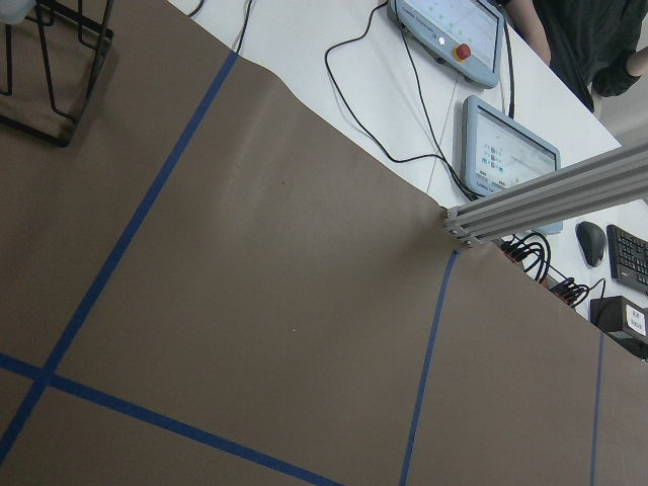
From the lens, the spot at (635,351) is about 103.2cm away.
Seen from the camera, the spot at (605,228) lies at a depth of 117.1cm.
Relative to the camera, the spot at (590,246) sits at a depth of 107.4cm.
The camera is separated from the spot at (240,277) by 49.8cm.
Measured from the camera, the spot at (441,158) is 89.2cm away.
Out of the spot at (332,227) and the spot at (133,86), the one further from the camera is the spot at (332,227).
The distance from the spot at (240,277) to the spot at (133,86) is 22.5cm.
